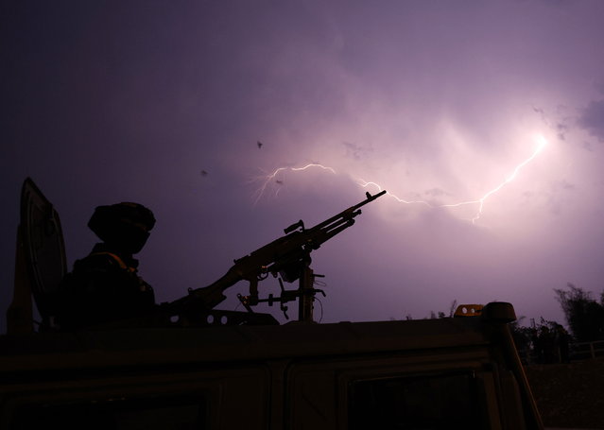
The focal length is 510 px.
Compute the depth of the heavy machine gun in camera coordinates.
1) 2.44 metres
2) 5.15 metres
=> 1
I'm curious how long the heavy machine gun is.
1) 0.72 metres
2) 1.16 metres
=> 2
